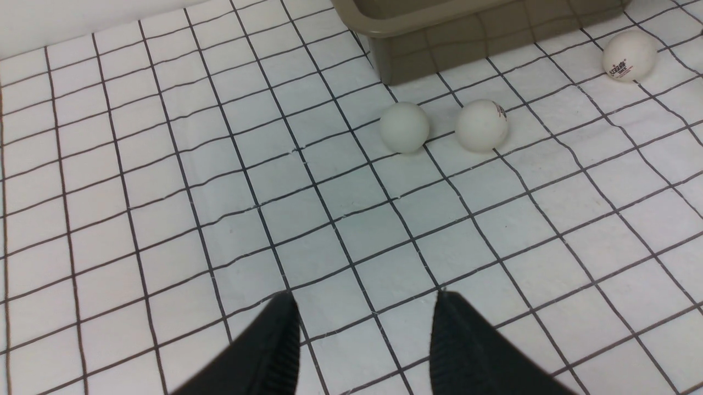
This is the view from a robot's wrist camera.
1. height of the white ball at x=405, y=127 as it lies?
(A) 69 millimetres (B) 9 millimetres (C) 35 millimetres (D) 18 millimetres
C
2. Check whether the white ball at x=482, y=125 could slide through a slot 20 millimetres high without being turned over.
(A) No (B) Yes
A
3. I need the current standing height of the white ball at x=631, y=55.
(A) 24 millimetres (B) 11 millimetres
A
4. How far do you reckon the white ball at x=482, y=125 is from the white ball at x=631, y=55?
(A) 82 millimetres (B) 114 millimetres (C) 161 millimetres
C
